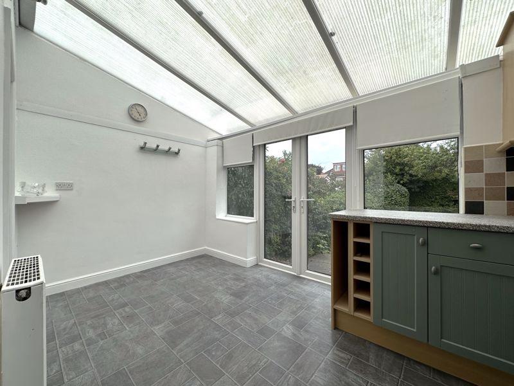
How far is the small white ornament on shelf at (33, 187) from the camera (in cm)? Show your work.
Opposite edges: (17, 187), (46, 189)
Physical size ≈ 31.2 cm
Apparent size = √((46 - 17)² + (189 - 187)²) = 29 px
Focal length ≈ 200 px
Distance = focal length · physical size / apparent size = 200 · 31.2 / 29 = 215.2 cm
